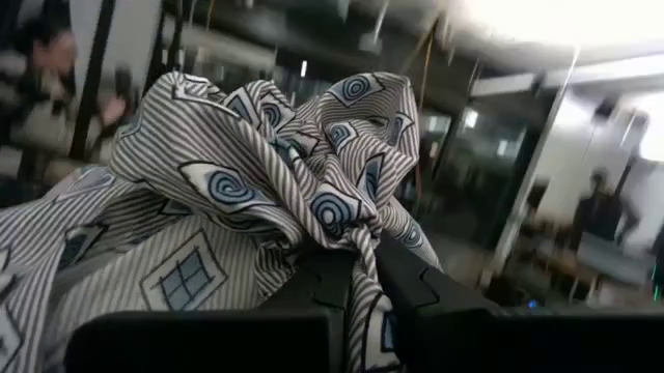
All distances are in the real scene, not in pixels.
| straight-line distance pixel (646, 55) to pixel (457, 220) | 226 centimetres |
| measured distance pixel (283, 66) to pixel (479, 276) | 340 centimetres |
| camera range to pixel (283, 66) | 383 centimetres |
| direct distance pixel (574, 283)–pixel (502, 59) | 252 centimetres |
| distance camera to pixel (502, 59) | 383 centimetres |
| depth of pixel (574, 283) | 267 centimetres |
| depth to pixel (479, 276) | 406 centimetres |
